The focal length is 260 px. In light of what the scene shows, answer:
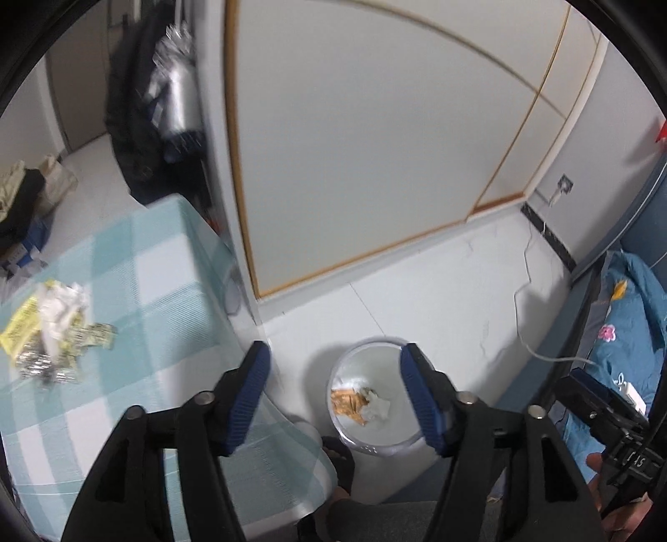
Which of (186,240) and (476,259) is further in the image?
(476,259)

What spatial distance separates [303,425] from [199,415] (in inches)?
16.49

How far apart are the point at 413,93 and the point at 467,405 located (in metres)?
0.40

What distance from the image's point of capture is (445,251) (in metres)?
0.89

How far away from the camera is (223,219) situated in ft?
1.23

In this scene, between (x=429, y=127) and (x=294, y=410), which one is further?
(x=294, y=410)

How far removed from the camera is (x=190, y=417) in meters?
0.06

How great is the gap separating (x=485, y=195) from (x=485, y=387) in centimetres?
65.8

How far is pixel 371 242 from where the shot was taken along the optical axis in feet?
2.04

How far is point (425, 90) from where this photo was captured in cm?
29.5

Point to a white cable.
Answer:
(547, 358)

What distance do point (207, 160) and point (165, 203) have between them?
0.12 metres

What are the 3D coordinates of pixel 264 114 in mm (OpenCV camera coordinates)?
(-75, -190, 236)

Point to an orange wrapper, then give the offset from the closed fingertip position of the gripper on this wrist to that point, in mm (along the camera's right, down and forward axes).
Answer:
(348, 403), offset (39, 249, 432)

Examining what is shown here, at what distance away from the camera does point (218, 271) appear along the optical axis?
445mm

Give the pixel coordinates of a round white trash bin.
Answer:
[346,371]

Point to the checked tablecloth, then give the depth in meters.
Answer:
(159, 300), 0.211 meters

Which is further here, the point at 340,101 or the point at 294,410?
the point at 294,410

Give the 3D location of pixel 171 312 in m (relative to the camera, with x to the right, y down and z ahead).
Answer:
(-0.152, 0.027, 0.208)

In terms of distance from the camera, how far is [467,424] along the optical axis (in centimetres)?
6.0

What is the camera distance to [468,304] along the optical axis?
0.78 meters
